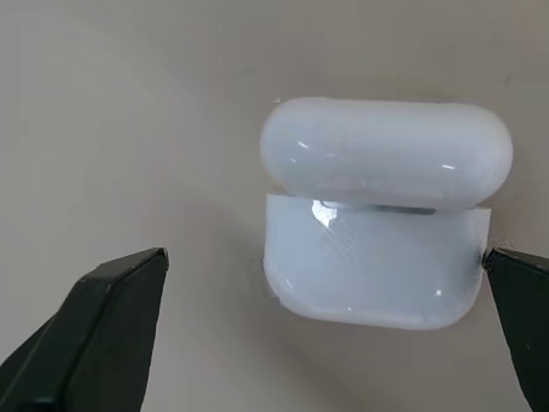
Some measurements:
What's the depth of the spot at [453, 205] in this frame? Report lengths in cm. 8.8 cm.
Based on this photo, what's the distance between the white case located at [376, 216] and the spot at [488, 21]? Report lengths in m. 0.050 m.
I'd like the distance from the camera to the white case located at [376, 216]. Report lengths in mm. 97 mm.
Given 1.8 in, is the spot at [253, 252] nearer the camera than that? No.
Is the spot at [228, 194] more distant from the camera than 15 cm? No.
